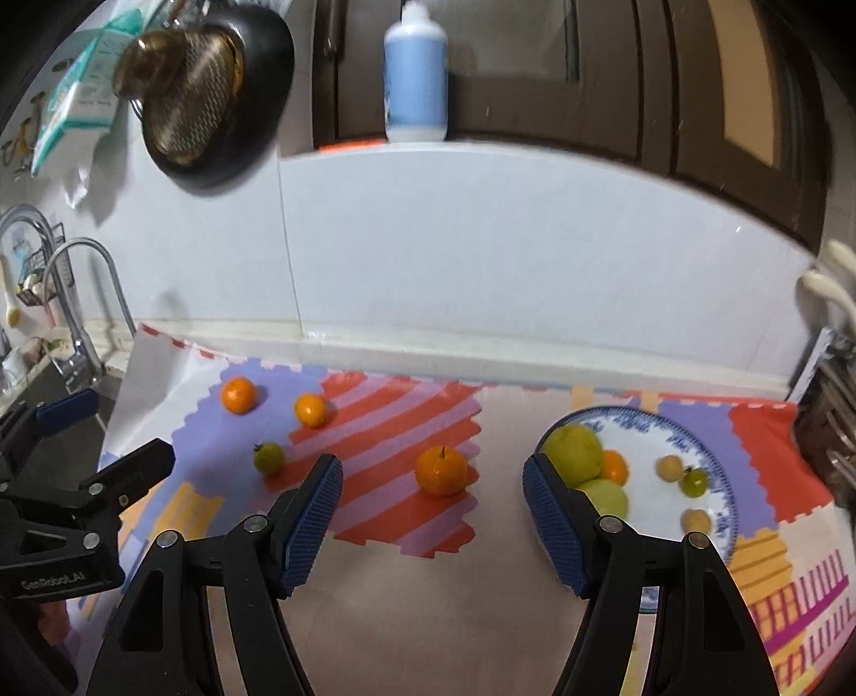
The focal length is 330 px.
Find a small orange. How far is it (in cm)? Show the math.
Position in the image: (441, 467)
Opposite edges: (414, 471), (467, 471)
Size in pixels = 467 − 414 = 53 px
Physical size ≈ 4.0 cm
Distance = focal length × physical size / size in pixels = 330 × 4.0 / 53 = 24.9 cm
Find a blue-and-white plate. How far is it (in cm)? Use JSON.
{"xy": [643, 436], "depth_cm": 28.3}
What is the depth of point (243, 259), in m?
0.318
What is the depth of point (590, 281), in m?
0.282
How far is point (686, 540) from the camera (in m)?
0.061
